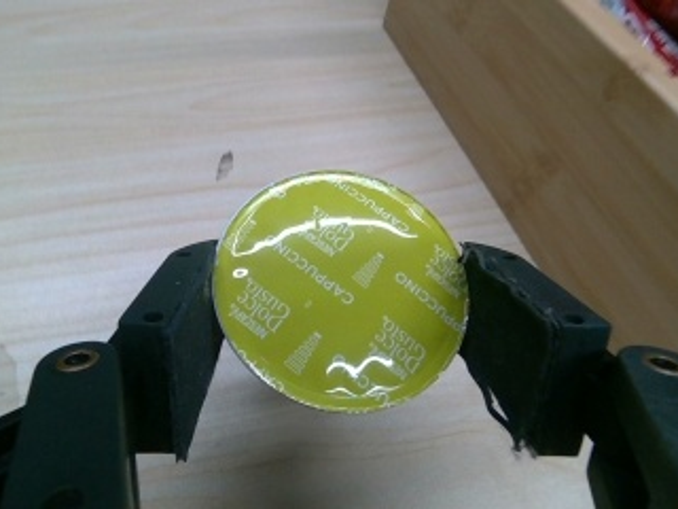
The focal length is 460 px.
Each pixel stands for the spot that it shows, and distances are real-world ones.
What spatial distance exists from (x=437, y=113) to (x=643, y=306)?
12.8 centimetres

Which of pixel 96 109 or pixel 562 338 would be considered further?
pixel 96 109

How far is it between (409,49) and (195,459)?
0.219 m

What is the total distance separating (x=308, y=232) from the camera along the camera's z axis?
0.281 ft

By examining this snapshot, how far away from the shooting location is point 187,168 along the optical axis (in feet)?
0.613

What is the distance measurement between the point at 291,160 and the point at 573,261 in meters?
0.117

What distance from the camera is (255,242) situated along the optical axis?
0.084 meters

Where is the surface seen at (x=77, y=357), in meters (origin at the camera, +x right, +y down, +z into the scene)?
(-0.038, 0.015, 0.063)

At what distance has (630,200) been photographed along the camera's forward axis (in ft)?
0.482

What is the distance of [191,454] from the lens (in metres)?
0.129

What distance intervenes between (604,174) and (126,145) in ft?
0.591

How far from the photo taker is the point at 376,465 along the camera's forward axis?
0.136 metres

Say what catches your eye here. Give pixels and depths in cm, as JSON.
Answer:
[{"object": "capsule", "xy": [344, 289], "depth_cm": 8.3}, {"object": "tabletop", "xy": [109, 128], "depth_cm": 19.2}]

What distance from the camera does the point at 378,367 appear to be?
0.259 ft

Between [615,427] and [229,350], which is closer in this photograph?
[615,427]

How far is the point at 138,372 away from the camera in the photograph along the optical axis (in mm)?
66

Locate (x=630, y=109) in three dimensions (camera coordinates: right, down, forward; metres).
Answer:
(0.085, -0.043, 0.142)

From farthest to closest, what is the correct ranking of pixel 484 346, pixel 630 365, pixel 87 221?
pixel 87 221 > pixel 484 346 > pixel 630 365
